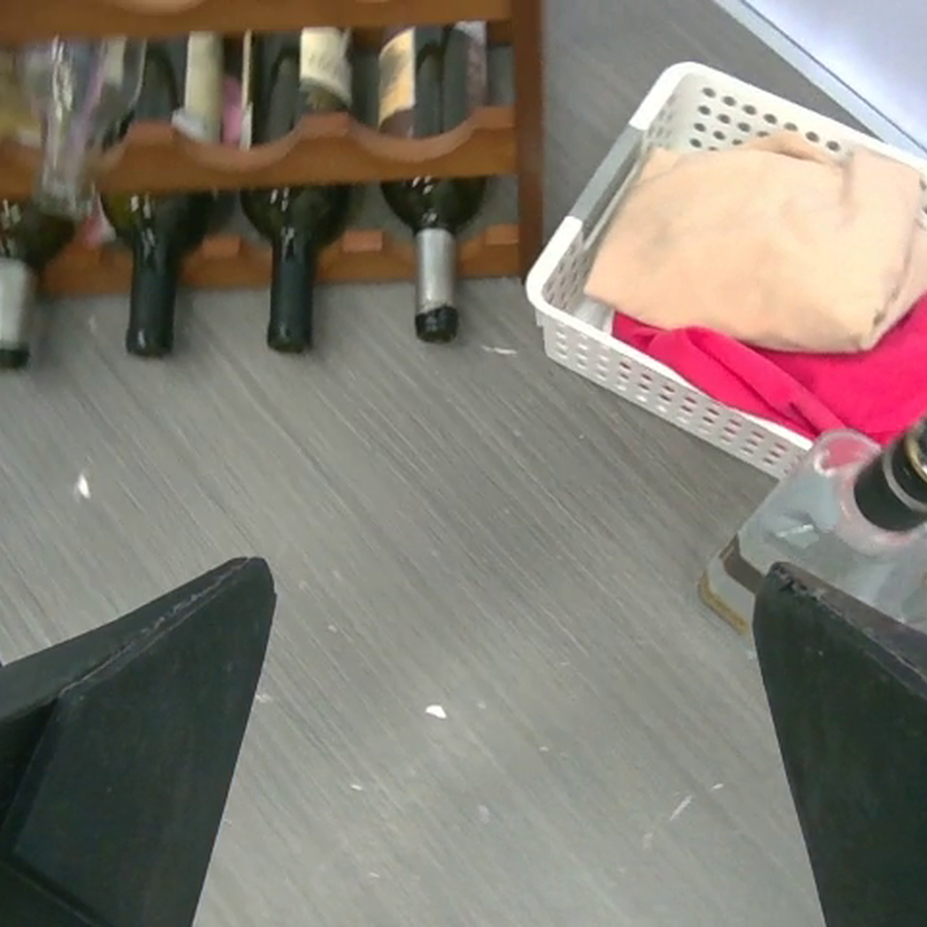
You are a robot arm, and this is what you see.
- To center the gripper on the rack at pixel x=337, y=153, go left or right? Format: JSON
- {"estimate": "left"}
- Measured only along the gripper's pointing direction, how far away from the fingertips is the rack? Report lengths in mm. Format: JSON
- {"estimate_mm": 352}
